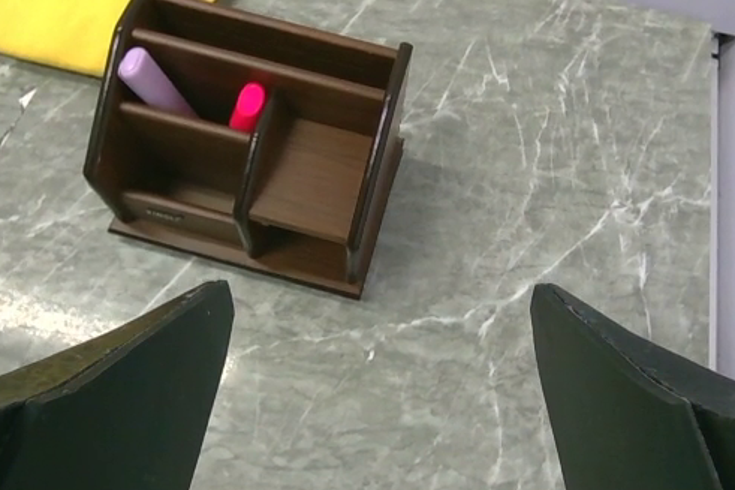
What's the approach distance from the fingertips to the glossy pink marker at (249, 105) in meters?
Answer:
Still 0.219 meters.
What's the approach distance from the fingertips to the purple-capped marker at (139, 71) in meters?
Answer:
Still 0.227 meters.
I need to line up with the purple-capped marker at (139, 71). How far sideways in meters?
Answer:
For the purple-capped marker at (139, 71): 0.160 meters left.
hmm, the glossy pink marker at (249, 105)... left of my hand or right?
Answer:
For the glossy pink marker at (249, 105), it's left.
